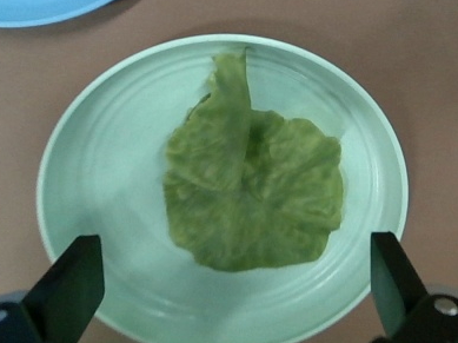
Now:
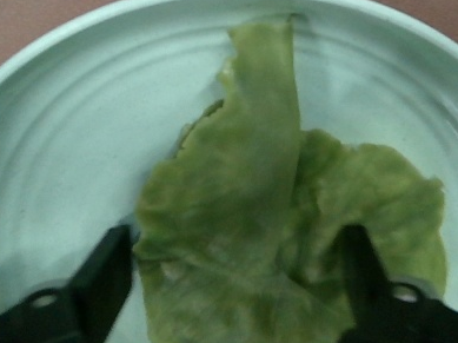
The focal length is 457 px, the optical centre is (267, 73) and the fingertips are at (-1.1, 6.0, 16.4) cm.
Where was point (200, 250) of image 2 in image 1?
[199, 175]
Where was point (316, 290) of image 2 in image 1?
[267, 204]
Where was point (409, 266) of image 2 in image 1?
[321, 189]
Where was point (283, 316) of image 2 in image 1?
[249, 218]
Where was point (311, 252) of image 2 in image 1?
[265, 182]
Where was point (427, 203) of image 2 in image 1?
[331, 151]
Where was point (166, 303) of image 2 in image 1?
[180, 214]
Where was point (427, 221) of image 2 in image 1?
[331, 161]
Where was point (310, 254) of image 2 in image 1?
[264, 182]
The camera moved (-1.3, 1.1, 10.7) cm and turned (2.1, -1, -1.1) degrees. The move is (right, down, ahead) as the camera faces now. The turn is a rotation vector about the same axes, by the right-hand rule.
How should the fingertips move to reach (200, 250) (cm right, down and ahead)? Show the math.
Match in image 1: (199, 175)
Lens distortion: small
With the camera's turn undone = (199, 175) rotated by (-2.1, 1, 1.1) degrees = (204, 191)
Parallax in y = 191 − 250 = -59 px
Pixels from centre = 191 − 73 = 118 px
Depth = (focal length × move down − pixels from centre × move ahead) / parallax = (457 × 1.1 − 118 × 10.7) / (-59) = (502.7 − 1262.6) / (-59) = -759.9 / (-59) = 12.9 cm
Right of the camera = (x − centre x) × depth / focal length = (200 − 267) × 12.9 / 457 = -1.9 cm
Down from the camera = (y − centre y) × depth / focal length = (250 − 73) × 12.9 / 457 = 5.0 cm
From the fingertips = (right, down, depth) − fingertips = (-1.9, 5.0, 12.9) − (-1.1, 6.0, 16.4) = (-0.8, -1.0, -3.5) cm
Between the fingers? maybe
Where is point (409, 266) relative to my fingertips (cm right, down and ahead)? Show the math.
Match in image 1: (321, 189)
Lens distortion: small
With the camera's turn undone = (321, 189) rotated by (-2.1, 1, 1.1) degrees = (327, 208)
Parallax in x = 327 − 409 = -82 px
Pixels from centre = 327 − 267 = 60 px
Depth = (focal length × move right − pixels from centre × move ahead) / parallax = (457 × (-1.3) − 60 × 10.7) / (-82) = (-594.1 − 642) / (-82) = -1236.1 / (-82) = 15.1 cm
Right of the camera = (x − centre x) × depth / focal length = (409 − 267) × 15.1 / 457 = 4.7 cm
Down from the camera = (y − centre y) × depth / focal length = (266 − 73) × 15.1 / 457 = 6.4 cm
From the fingertips = (right, down, depth) − fingertips = (4.7, 6.4, 15.1) − (-1.1, 6.0, 16.4) = (5.8, 0.4, -1.3) cm
Between the fingers? no
